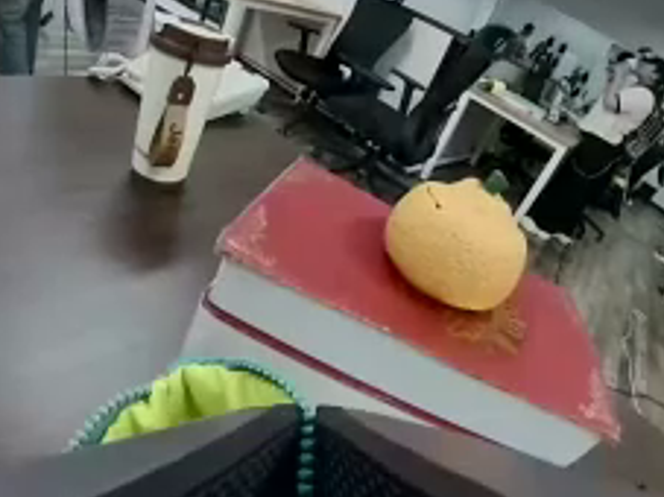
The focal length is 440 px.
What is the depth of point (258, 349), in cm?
26.4
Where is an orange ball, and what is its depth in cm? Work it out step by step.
Location: (451, 244)
Opposite edges: (407, 192), (510, 295)
Size in pixels = sqrt((510 - 407)**2 + (295 - 192)**2) = 146 px
Physical size ~ 9.7 cm
Depth = focal length * physical size / size in pixels = 440 * 9.7 / 146 = 29.2 cm
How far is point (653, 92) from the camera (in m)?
2.44
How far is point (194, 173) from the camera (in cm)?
56.0
